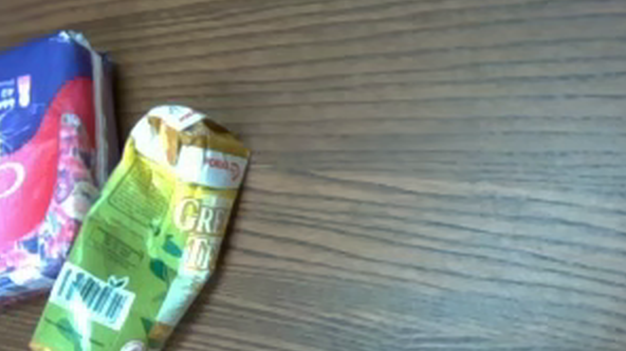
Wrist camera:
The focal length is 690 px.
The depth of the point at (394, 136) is 34 cm.
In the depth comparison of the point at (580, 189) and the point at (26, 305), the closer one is the point at (580, 189).
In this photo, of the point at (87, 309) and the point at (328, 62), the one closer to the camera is the point at (87, 309).
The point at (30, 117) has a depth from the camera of 34 cm.
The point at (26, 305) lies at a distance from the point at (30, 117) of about 12 cm.
